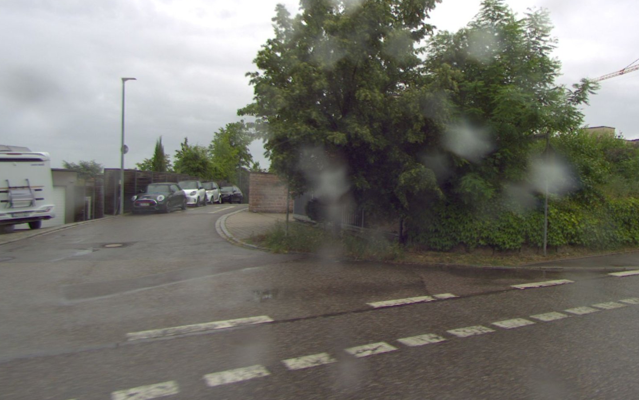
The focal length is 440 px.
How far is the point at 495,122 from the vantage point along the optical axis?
33.3 ft

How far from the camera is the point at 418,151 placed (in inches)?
407

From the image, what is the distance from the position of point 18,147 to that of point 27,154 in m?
0.35

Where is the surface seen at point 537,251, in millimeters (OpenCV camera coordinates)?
(5220, 1192, 10246)

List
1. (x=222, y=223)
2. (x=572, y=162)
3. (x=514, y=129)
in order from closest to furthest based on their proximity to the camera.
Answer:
(x=514, y=129) → (x=572, y=162) → (x=222, y=223)

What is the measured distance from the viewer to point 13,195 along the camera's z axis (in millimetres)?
16000

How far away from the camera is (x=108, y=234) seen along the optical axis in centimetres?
1290

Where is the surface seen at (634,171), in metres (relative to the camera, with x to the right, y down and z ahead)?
(10.42, -0.92, 14.00)

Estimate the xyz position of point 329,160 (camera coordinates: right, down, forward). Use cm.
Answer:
(28, -101, 1159)

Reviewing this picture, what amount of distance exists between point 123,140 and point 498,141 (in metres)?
16.8

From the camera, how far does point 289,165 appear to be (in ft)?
32.1

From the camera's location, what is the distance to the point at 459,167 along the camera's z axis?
10544mm

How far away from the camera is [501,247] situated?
10.4 metres

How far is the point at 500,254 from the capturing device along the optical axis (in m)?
9.91

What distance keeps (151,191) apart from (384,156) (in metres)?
13.2

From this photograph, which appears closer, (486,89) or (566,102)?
(566,102)

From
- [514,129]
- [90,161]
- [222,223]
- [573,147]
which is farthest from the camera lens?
[90,161]

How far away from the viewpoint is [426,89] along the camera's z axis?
8531mm

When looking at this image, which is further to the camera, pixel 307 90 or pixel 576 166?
pixel 576 166

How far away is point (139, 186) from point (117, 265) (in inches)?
538

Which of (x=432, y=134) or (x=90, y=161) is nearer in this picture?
(x=432, y=134)

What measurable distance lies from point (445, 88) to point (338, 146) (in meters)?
3.51

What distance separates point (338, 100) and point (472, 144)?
11.1ft
